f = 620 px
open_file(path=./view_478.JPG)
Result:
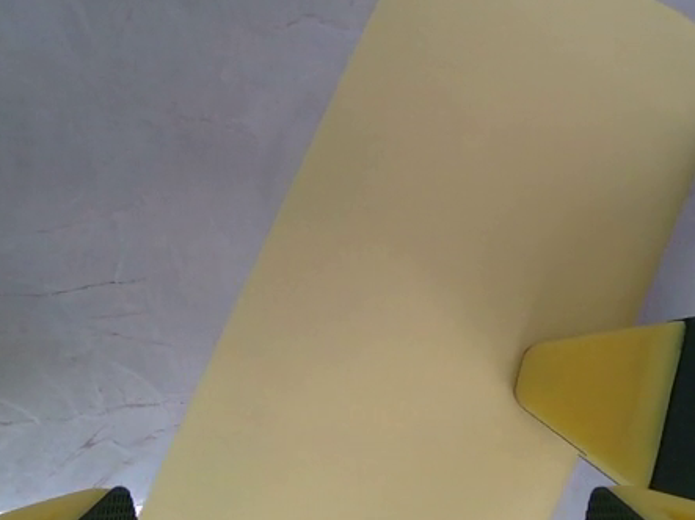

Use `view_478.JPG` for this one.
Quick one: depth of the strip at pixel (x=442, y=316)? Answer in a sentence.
The picture puts the strip at pixel (x=442, y=316) at a depth of 0.166m.
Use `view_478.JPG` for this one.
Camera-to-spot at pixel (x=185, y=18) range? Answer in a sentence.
The camera depth at the spot at pixel (x=185, y=18) is 0.119m.
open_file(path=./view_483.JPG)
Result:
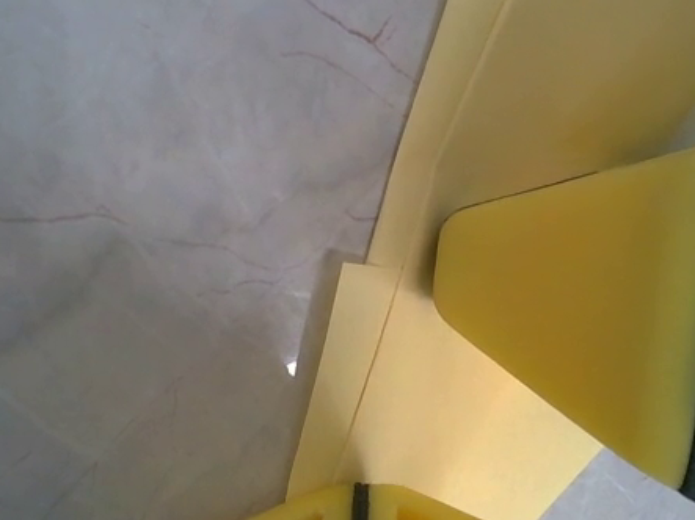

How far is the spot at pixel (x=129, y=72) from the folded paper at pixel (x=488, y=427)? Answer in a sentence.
The estimated distance from the folded paper at pixel (x=488, y=427) to the spot at pixel (x=129, y=72) is 0.081m.
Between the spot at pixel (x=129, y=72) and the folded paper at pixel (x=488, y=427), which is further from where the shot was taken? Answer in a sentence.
Checking the folded paper at pixel (x=488, y=427) against the spot at pixel (x=129, y=72), the farther from the camera turns out to be the folded paper at pixel (x=488, y=427).
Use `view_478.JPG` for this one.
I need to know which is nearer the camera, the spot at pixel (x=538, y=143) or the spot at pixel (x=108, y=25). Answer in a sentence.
Of the spot at pixel (x=538, y=143) and the spot at pixel (x=108, y=25), the camera is closer to the spot at pixel (x=108, y=25).
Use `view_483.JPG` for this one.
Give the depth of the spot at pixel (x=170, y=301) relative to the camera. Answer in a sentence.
The spot at pixel (x=170, y=301) lies at roughly 0.070m from the camera.
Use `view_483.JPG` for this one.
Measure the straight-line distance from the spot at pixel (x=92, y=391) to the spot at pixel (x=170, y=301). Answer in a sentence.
Measured point to point, the spot at pixel (x=92, y=391) and the spot at pixel (x=170, y=301) are 0.013m apart.
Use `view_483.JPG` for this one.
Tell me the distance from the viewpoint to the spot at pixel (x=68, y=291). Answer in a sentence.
The distance between the lens and the spot at pixel (x=68, y=291) is 0.064m.
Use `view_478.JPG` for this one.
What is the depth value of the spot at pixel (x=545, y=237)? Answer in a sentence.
The depth of the spot at pixel (x=545, y=237) is 0.183m.
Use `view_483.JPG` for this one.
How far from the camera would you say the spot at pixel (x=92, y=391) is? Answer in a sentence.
The spot at pixel (x=92, y=391) is at a depth of 0.067m.
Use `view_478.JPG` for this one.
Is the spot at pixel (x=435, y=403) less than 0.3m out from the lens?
Yes.
